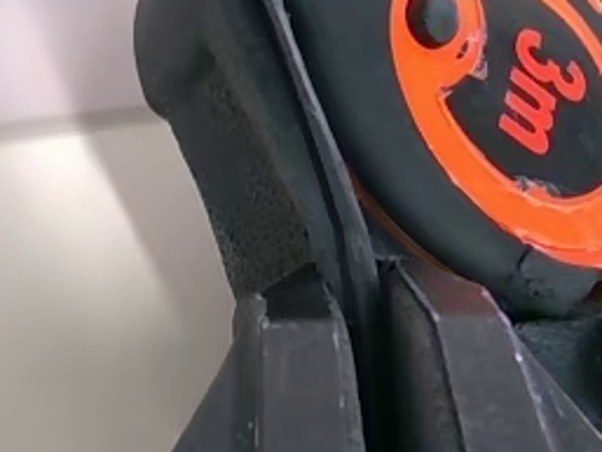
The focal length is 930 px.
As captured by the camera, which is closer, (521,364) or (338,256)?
(521,364)

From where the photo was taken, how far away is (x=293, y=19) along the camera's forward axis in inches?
4.13

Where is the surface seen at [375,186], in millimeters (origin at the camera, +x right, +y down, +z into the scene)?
(8, -4, 103)

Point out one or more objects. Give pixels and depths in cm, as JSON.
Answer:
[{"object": "orange tape measure", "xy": [528, 104], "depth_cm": 11.8}]

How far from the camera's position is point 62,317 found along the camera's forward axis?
14.2cm

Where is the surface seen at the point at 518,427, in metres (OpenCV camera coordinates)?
(0.016, 0.015, 0.067)

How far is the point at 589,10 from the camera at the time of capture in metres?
0.134

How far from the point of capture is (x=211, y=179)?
110 mm

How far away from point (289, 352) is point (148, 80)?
5.3 centimetres

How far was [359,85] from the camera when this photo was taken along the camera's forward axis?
0.340 ft

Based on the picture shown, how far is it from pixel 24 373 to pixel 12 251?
0.071ft

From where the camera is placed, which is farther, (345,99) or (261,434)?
(345,99)

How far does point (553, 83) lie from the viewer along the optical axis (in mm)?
123

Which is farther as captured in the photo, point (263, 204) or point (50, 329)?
point (50, 329)

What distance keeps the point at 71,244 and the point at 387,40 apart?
0.069m

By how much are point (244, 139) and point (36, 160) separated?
0.225 feet

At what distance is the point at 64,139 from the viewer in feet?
0.534

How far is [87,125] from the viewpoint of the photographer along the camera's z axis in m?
0.166
